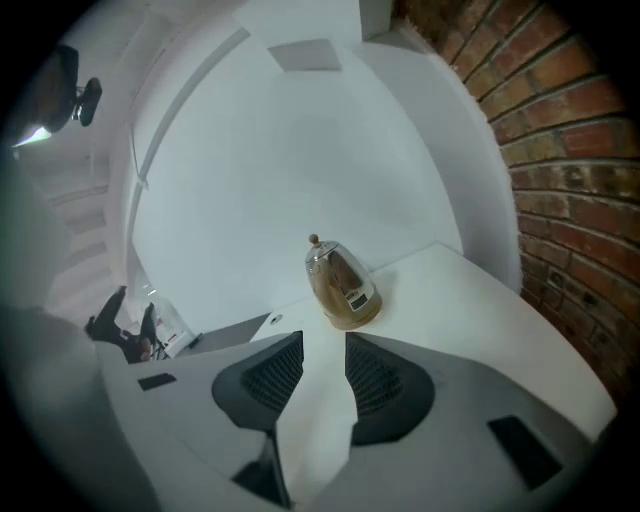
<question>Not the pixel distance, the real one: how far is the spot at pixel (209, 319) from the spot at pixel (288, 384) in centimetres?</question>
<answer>129</answer>
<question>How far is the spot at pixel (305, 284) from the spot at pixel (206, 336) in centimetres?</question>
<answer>107</answer>
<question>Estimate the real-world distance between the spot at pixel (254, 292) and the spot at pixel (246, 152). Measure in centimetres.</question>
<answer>65</answer>
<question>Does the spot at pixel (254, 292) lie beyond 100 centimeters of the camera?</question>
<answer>no</answer>
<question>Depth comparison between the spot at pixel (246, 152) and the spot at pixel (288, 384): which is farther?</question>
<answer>spot at pixel (246, 152)</answer>
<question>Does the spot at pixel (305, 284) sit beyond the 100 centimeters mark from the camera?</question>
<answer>no</answer>
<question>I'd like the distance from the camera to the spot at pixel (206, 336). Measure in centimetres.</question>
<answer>96</answer>
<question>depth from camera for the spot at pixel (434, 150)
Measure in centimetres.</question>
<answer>25</answer>
